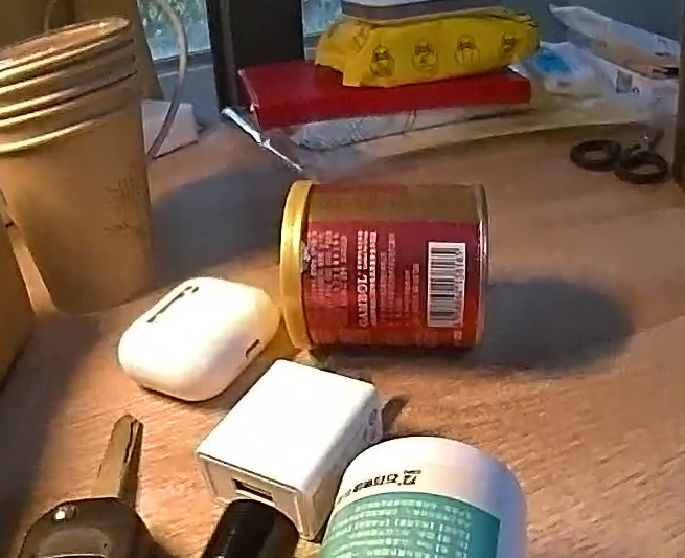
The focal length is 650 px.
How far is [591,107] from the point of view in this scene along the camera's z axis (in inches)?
16.68

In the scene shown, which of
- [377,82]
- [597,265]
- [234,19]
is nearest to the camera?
[597,265]

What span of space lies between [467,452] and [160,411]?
116 mm

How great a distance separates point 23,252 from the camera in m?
0.31

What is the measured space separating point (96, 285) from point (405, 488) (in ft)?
0.60

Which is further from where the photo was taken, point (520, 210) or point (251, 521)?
point (520, 210)

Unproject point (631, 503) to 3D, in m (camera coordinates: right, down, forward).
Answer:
(0.078, 0.058, 0.153)

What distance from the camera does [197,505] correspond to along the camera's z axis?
6.59 inches

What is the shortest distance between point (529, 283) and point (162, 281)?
0.15 m

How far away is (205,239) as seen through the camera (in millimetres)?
305

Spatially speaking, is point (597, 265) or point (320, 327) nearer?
point (320, 327)

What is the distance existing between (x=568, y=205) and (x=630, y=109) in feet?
0.57

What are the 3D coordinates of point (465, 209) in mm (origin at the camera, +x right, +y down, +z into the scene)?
(37, -21, 192)

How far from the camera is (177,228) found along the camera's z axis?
32.1 cm

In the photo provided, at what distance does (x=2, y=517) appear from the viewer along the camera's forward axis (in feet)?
0.55

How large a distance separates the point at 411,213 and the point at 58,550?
135 millimetres

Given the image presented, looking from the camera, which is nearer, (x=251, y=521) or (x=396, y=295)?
(x=251, y=521)

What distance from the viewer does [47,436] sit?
0.20 m

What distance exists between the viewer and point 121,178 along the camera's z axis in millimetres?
242

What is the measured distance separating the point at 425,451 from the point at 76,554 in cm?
8.7

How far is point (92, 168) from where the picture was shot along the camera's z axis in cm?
22.9

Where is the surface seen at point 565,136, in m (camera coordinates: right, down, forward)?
(0.141, -0.098, 0.397)

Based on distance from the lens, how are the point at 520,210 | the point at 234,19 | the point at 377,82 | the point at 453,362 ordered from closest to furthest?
the point at 453,362 < the point at 520,210 < the point at 377,82 < the point at 234,19
